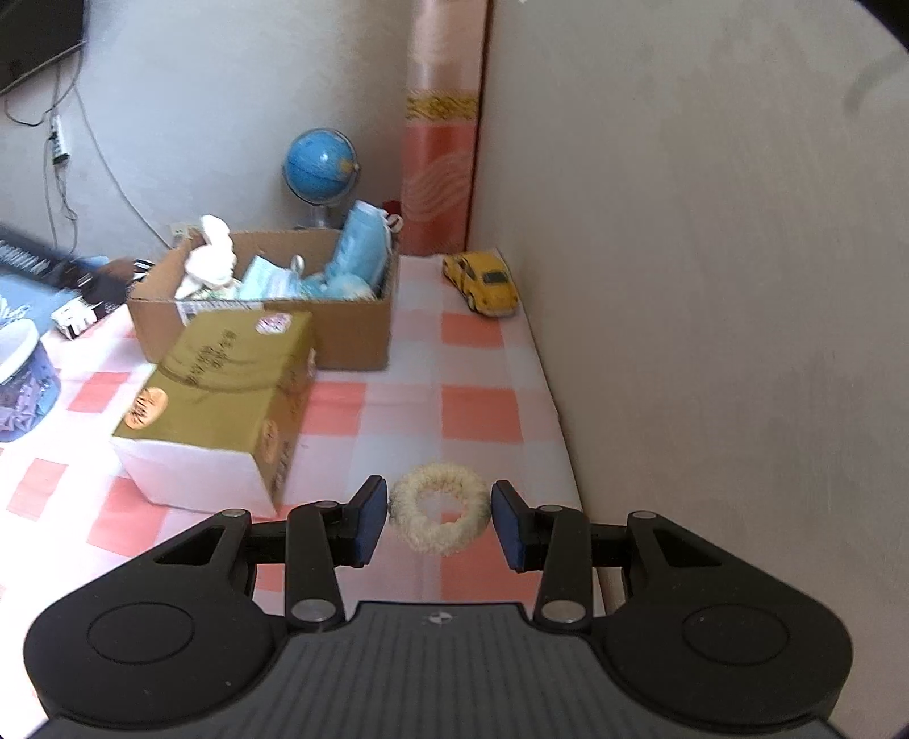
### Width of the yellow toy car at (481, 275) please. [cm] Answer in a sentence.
The breadth of the yellow toy car at (481, 275) is about 5.2cm.

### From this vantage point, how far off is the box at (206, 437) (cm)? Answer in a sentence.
Looking through the camera, the box at (206, 437) is about 18.4cm away.

